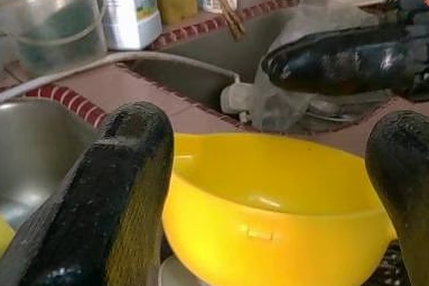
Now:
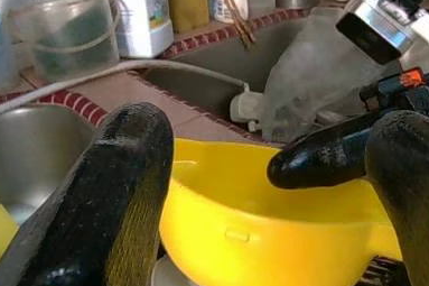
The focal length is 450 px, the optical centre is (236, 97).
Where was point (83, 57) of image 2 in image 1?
[69, 50]
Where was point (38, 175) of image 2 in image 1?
[27, 171]
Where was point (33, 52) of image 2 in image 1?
[17, 45]
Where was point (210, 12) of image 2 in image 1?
[198, 3]
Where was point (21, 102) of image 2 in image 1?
[7, 97]
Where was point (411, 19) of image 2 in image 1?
moved
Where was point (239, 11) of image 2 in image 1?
[227, 1]
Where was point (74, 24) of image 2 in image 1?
[59, 16]
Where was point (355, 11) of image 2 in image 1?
moved
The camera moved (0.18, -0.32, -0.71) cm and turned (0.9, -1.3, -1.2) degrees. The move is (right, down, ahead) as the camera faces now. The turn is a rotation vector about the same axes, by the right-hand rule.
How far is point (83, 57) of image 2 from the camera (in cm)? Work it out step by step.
Same point in image 1: (69, 50)
Lens distortion: small
Corrected for the turn = (69, 50) rotated by (-0.9, 1.3, 1.2) degrees = (82, 54)
Shift in y = 54 - 57 = -3 px, too small to triangulate
Depth ≈ 50.9 cm
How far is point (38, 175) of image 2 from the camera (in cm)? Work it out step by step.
Same point in image 1: (27, 171)
Lens distortion: small
Corrected for the turn = (27, 171) rotated by (-0.9, 1.3, 1.2) degrees = (37, 173)
Shift in y = 173 - 175 = -2 px, too small to triangulate
Depth ≈ 52.7 cm
